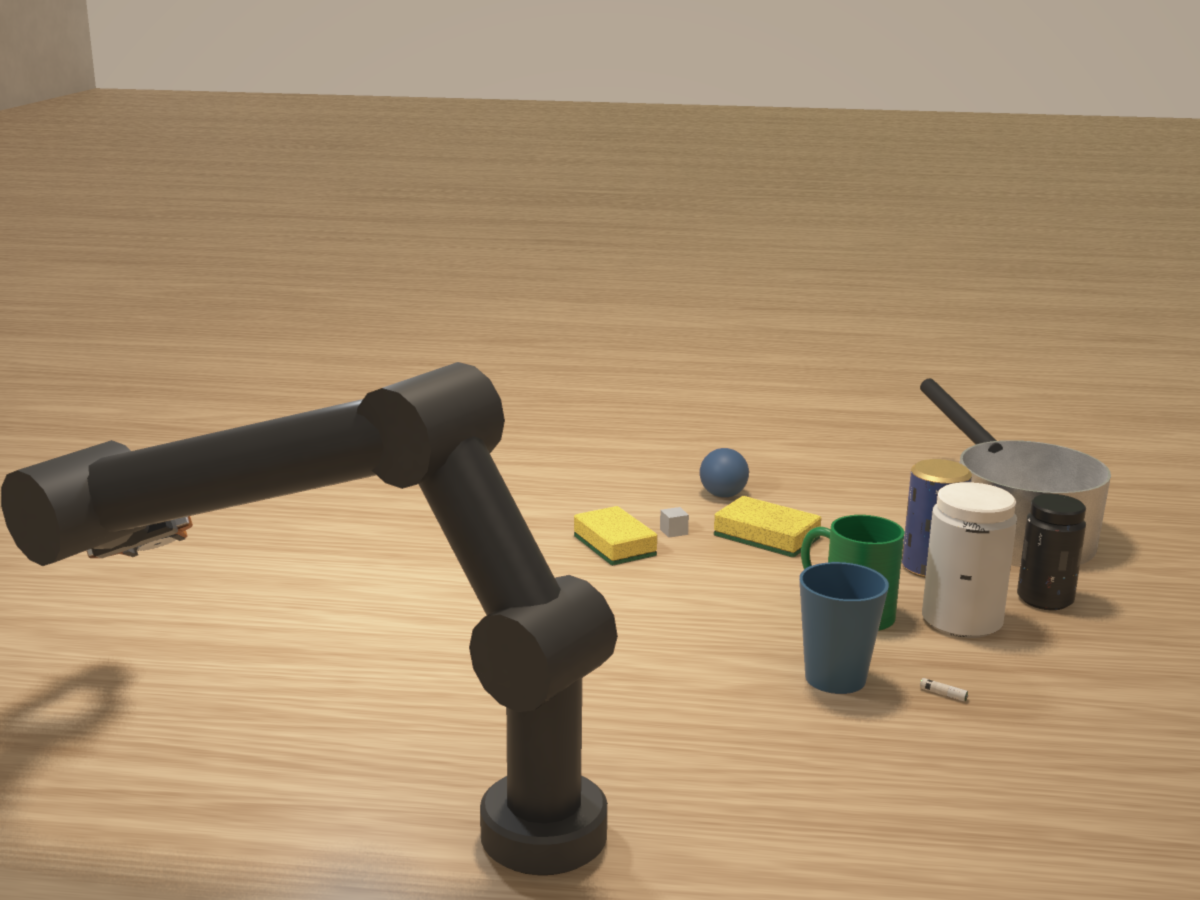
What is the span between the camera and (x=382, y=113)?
534.4 cm

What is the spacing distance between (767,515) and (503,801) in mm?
647

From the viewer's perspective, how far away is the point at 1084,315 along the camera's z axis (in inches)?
103.72

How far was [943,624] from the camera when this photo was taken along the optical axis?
4.643 feet

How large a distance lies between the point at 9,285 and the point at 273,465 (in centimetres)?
196.9

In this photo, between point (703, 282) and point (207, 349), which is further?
point (703, 282)

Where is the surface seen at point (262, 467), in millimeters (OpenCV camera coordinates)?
(-251, 13, 1025)

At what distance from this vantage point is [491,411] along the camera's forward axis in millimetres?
1036

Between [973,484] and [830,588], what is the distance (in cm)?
21.0

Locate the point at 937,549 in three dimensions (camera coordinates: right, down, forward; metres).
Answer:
(0.343, 0.101, 1.402)

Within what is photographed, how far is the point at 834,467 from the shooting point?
1.86m

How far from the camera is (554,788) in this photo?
104.4 cm

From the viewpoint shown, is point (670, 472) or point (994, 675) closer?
point (994, 675)

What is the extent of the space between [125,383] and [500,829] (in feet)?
4.44

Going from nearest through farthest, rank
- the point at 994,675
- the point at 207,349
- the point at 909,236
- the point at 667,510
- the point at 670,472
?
the point at 994,675 < the point at 667,510 < the point at 670,472 < the point at 207,349 < the point at 909,236

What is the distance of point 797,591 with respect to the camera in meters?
1.51

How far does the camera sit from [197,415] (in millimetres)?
2022
